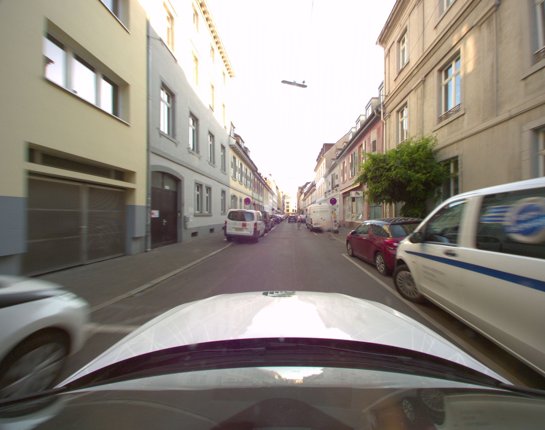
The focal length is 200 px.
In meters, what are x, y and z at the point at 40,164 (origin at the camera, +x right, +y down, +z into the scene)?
(-5.58, -1.15, 4.83)

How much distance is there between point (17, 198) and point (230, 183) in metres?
15.2

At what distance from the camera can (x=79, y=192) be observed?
221 inches

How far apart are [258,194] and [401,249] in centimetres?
3271

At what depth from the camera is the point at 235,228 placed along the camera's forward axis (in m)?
11.3

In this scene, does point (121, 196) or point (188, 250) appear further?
point (188, 250)

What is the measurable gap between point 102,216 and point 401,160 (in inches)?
411

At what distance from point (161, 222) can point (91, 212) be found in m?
3.38

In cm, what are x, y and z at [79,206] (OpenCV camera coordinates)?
(-543, -20, 563)

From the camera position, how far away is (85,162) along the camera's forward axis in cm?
576

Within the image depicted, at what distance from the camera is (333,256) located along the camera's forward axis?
781 centimetres

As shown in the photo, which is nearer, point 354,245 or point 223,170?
point 354,245

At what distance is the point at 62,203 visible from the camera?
5199 mm

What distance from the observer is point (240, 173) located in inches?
933

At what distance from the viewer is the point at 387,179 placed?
8.29m

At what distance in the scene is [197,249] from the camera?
9112 mm

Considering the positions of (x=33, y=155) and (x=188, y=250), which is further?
(x=188, y=250)

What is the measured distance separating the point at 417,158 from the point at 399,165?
57cm

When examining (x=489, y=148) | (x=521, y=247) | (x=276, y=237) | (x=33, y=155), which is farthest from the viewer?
(x=276, y=237)

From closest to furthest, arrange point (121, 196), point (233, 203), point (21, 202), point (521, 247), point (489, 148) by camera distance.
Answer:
point (521, 247) < point (21, 202) < point (489, 148) < point (121, 196) < point (233, 203)

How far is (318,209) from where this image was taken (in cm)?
1853

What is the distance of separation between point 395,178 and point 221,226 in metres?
12.9

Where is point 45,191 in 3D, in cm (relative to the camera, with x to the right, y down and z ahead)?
(-546, -51, 483)
